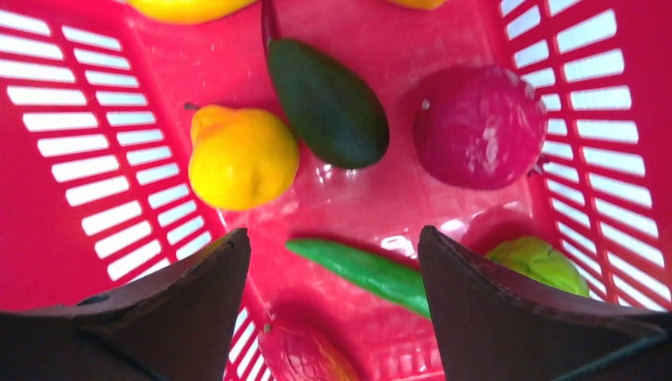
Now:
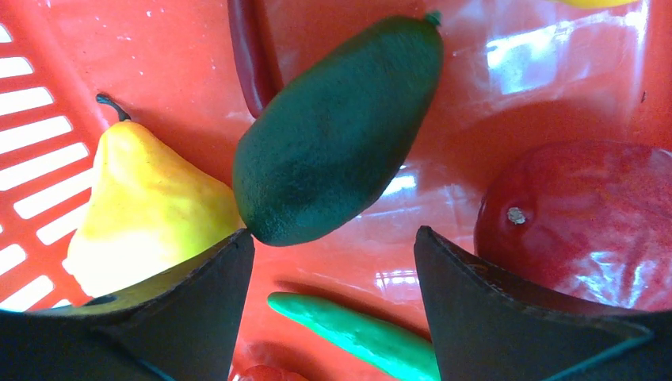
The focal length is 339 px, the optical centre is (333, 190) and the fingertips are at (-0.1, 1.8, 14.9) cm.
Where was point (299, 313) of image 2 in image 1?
[309, 249]
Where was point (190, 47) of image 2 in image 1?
[236, 64]
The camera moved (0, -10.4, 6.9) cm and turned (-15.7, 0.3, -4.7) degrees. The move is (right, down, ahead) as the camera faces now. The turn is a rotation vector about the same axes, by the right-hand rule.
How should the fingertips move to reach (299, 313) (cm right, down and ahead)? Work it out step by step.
In image 1: (309, 249)
Lens distortion: small
With the camera's turn undone = (309, 249) rotated by (15.7, -0.3, 4.7) degrees = (307, 153)
Parallax in y = 153 - 313 = -160 px
Pixels from centre = 153 - 190 = -37 px
Depth = (focal length × move down - pixels from centre × move ahead) / parallax = (339 × (-10.4) - (-37) × 6.9) / (-160) = (-3525.6 - (-255.3)) / (-160) = -3270.3 / (-160) = 20.4 cm
Right of the camera = (x - centre x) × depth / focal length = (299 - 333) × 20.4 / 339 = -2.0 cm
Down from the camera = (y - centre y) × depth / focal length = (313 - 190) × 20.4 / 339 = 7.4 cm
Offset = (right, down, depth) - fingertips = (-2.0, 7.4, 20.4) - (-0.1, 1.8, 14.9) = (-1.9, 5.6, 5.5) cm
If I closed now, would that point be between the fingertips? no
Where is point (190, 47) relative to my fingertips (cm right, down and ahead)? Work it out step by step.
In image 1: (236, 64)
Lens distortion: small
With the camera's turn undone = (236, 64) rotated by (15.7, -0.3, 4.7) degrees = (235, -67)
Parallax in y = -67 - 47 = -114 px
Pixels from centre = -67 - 190 = -257 px
Depth = (focal length × move down - pixels from centre × move ahead) / parallax = (339 × (-10.4) - (-257) × 6.9) / (-114) = (-3525.6 - (-1773.3)) / (-114) = -1752.3 / (-114) = 15.4 cm
Right of the camera = (x - centre x) × depth / focal length = (190 - 333) × 15.4 / 339 = -6.5 cm
Down from the camera = (y - centre y) × depth / focal length = (47 - 190) × 15.4 / 339 = -6.5 cm
Offset = (right, down, depth) - fingertips = (-6.5, -6.5, 15.4) - (-0.1, 1.8, 14.9) = (-6.4, -8.3, 0.5) cm
If I closed now, would that point be between the fingertips? no
